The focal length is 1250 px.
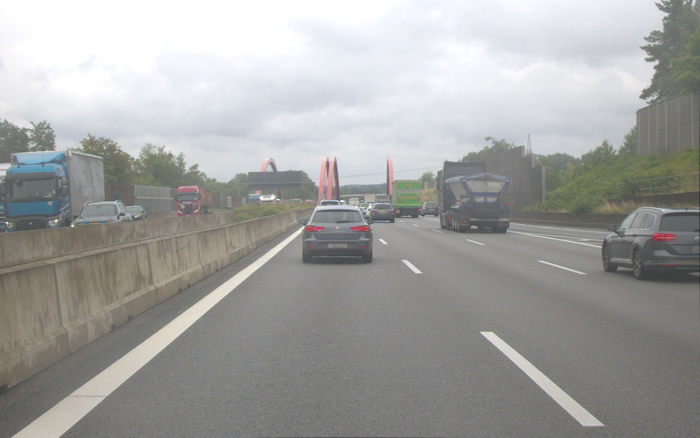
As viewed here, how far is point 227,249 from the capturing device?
2732 cm

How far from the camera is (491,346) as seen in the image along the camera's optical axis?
1303 centimetres

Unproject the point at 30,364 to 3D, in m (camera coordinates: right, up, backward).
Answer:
(-2.61, -1.22, -10.28)

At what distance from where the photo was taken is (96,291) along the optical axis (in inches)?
526

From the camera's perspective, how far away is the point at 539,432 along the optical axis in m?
8.20

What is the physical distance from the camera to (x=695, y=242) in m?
22.5

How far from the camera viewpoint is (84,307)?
12.7m

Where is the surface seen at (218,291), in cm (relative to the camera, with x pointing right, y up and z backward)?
(-208, -121, -2002)

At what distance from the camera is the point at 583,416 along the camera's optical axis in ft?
29.2

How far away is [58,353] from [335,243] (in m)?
17.3

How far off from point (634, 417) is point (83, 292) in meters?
6.12

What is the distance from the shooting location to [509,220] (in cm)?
6046

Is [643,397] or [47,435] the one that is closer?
[47,435]

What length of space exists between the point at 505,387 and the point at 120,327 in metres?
5.62

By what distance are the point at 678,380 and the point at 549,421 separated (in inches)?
95.5

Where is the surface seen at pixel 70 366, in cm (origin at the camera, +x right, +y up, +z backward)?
(-248, -135, -1118)

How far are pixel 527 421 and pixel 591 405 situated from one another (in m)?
1.00

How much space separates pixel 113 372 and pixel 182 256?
9.44m

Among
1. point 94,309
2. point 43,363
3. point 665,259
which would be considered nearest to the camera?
point 43,363

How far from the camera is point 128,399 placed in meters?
9.44

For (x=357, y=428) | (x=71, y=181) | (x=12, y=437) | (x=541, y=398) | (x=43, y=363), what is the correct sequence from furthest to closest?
(x=71, y=181) → (x=43, y=363) → (x=541, y=398) → (x=357, y=428) → (x=12, y=437)

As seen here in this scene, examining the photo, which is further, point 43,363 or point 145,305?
point 145,305
